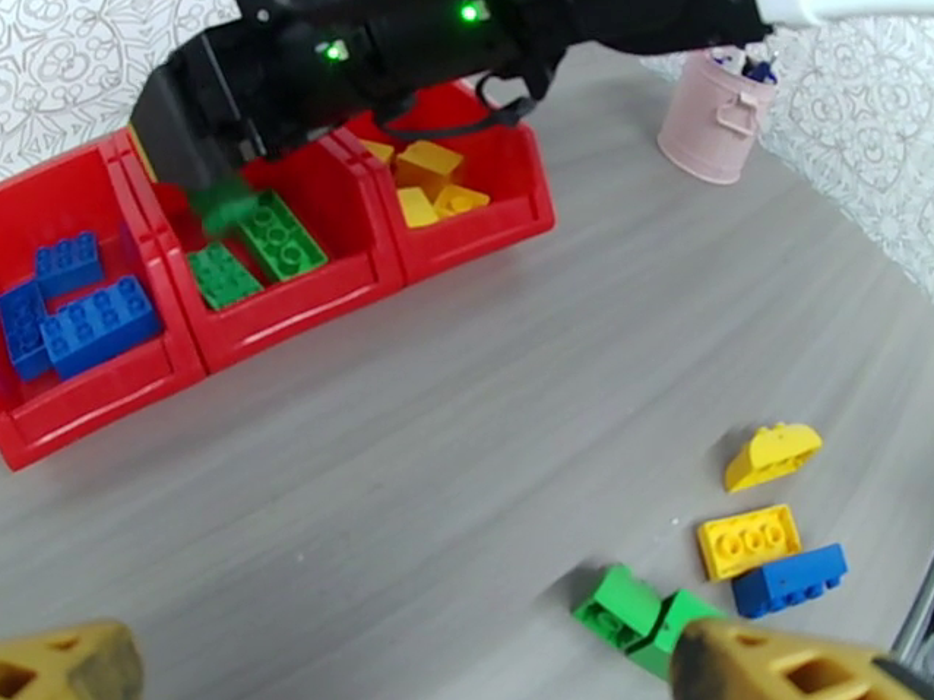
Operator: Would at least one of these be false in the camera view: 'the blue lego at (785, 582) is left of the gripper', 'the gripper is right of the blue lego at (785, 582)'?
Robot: yes
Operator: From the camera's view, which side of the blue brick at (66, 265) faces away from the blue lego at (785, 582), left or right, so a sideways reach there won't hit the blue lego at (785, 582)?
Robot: left
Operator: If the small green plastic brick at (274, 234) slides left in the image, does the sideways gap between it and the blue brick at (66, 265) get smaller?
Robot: yes
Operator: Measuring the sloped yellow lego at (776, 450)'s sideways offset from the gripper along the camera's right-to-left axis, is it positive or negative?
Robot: negative
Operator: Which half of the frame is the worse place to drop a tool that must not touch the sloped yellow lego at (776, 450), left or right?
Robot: right
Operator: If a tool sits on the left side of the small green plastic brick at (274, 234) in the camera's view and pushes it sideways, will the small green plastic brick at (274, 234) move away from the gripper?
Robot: no
